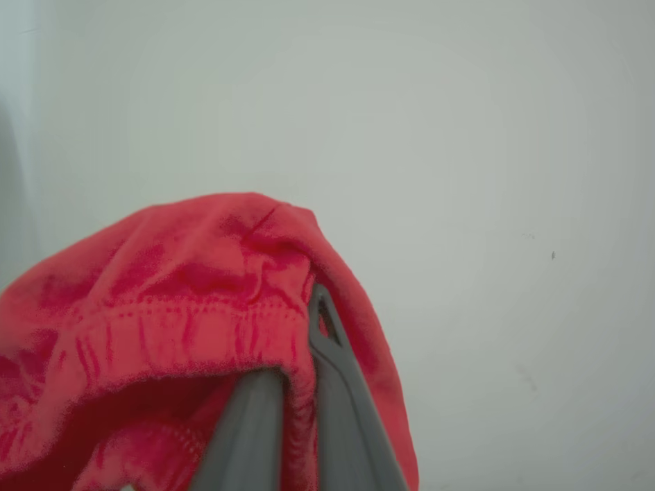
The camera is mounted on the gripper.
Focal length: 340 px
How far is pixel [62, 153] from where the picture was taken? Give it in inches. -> 28
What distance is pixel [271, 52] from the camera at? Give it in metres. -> 0.51
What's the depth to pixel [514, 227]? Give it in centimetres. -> 43
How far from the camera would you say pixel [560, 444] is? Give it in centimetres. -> 44
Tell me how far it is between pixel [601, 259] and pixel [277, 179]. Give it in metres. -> 0.43
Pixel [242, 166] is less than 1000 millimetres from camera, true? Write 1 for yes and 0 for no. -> 1
